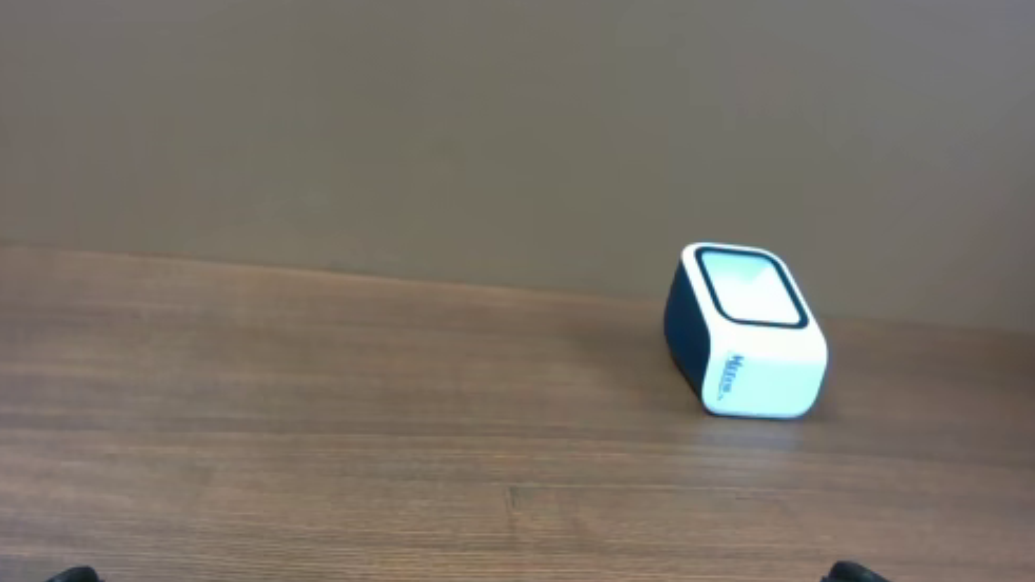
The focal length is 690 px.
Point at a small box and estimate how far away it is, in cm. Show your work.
Pixel: (740, 325)
Opposite edges: (665, 330), (818, 330)
Span in the image = 818 - 665 = 153 px
Actual span ≈ 10.9 cm
Distance from the camera = focal length · actual span / span in the image = 690 · 10.9 / 153 = 49.2 cm
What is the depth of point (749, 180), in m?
0.595
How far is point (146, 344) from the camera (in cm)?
46.8
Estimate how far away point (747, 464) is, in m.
0.435
